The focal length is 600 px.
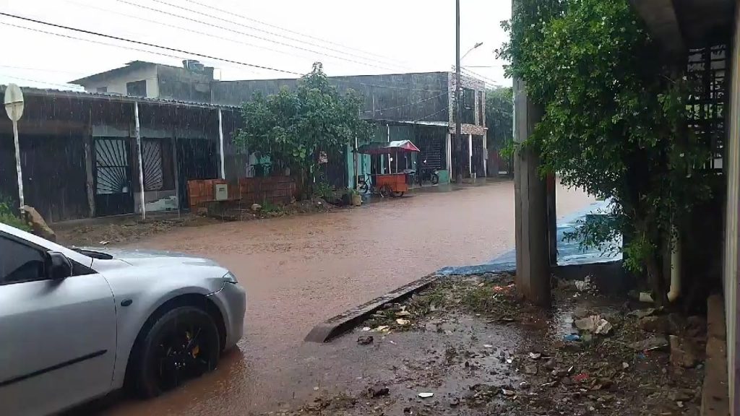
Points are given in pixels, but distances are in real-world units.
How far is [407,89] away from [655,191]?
112ft

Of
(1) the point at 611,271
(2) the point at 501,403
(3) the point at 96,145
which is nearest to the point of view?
(2) the point at 501,403

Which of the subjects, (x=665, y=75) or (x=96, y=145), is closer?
(x=665, y=75)

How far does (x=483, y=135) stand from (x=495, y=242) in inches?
1209

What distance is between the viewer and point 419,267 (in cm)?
942

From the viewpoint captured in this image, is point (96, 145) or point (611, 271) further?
point (96, 145)

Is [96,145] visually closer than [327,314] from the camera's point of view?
No

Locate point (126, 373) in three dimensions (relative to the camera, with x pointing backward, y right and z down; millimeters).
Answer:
(-4125, -1674, 1138)

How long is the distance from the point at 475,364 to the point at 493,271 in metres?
2.92

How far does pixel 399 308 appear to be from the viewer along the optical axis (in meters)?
6.32

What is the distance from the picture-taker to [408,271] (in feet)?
30.1

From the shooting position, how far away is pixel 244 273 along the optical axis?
941cm

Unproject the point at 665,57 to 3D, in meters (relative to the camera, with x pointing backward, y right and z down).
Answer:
(-4.97, 2.44, -1.25)

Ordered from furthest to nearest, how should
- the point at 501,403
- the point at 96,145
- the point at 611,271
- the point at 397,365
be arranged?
the point at 96,145 > the point at 611,271 > the point at 397,365 > the point at 501,403

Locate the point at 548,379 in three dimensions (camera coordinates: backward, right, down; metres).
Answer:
(-4.35, 1.29, 1.24)

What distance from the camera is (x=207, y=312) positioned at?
4.66 metres

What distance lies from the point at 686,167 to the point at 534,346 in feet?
6.16

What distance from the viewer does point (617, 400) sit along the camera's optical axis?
3.94 meters

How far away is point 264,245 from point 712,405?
32.8 ft

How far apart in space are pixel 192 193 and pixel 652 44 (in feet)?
50.4

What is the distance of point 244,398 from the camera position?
430 centimetres

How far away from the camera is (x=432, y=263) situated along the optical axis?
31.8 feet

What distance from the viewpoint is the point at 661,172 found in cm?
501
